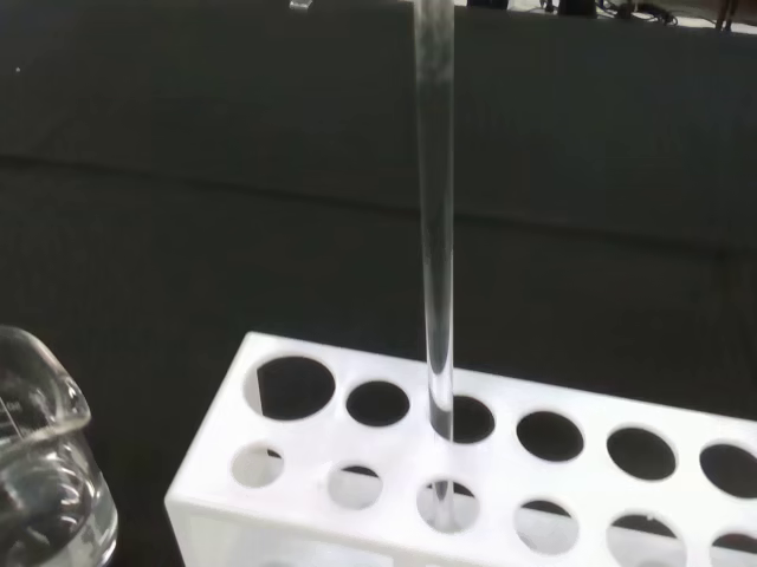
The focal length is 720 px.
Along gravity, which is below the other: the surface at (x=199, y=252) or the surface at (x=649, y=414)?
The surface at (x=199, y=252) is lower.

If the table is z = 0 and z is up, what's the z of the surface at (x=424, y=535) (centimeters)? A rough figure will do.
Its height is 9 centimetres.

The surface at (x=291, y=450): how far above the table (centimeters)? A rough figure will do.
It's 9 centimetres up.

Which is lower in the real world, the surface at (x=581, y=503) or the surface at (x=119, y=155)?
The surface at (x=119, y=155) is lower.

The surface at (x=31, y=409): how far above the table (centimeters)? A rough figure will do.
Its height is 5 centimetres.

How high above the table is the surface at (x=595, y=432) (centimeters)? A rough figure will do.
Its height is 9 centimetres.

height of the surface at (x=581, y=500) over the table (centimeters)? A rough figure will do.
Its height is 9 centimetres.

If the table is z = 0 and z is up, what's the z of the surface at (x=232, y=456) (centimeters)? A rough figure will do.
It's 9 centimetres up.

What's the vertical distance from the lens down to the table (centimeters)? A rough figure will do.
The camera is at 28 centimetres.

